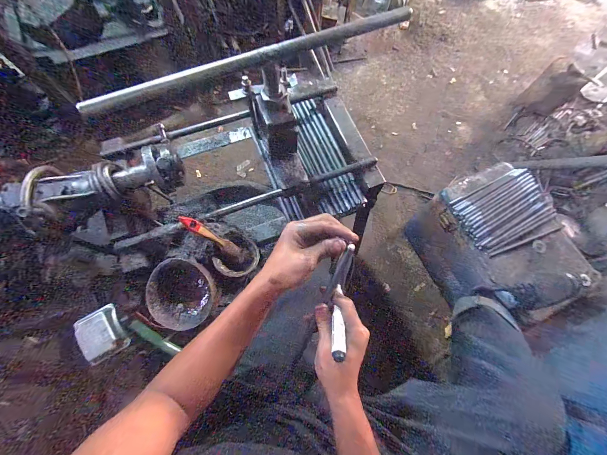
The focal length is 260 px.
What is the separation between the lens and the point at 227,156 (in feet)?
4.513

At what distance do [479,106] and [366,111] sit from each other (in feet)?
2.398

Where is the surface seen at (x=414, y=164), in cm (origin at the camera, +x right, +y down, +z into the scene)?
(60.3, -34.2, 144.3)

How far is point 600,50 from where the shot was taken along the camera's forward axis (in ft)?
5.870

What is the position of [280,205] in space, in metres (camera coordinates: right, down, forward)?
(-0.048, -0.047, 0.555)

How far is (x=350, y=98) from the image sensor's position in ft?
4.960

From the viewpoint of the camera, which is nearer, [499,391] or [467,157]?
[499,391]

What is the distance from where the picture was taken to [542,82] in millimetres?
1436

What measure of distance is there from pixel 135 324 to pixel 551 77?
2.102 m

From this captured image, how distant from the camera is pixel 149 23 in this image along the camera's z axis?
1231mm

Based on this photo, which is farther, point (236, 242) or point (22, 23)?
point (22, 23)

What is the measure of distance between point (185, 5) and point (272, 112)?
1.248m

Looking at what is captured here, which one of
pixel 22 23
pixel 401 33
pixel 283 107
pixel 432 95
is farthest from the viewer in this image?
pixel 401 33

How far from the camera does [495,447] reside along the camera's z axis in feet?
1.595

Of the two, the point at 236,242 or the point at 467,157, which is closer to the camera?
the point at 236,242

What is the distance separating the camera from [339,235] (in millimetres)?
341

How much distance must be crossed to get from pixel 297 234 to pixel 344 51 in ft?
5.710

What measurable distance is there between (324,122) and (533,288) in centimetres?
73.2

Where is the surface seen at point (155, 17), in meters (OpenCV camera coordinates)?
(-0.686, -0.975, 1.231)

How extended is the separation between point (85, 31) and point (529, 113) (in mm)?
2257

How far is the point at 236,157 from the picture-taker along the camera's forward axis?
4.581 feet

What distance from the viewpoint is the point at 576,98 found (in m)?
1.572

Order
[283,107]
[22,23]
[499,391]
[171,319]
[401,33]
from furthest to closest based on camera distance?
[401,33] > [22,23] > [499,391] > [171,319] > [283,107]
